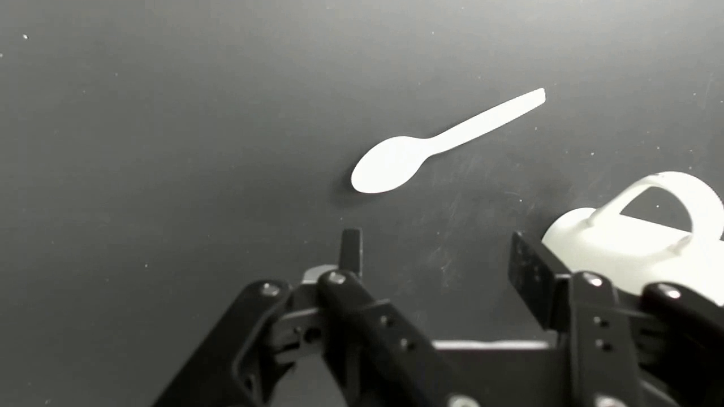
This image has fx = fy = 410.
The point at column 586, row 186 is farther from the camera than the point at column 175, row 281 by 51 millimeters.
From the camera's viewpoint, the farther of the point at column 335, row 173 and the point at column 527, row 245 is the point at column 335, row 173.
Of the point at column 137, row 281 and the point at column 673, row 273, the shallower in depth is the point at column 673, row 273.
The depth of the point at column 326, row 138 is 264 millimeters.
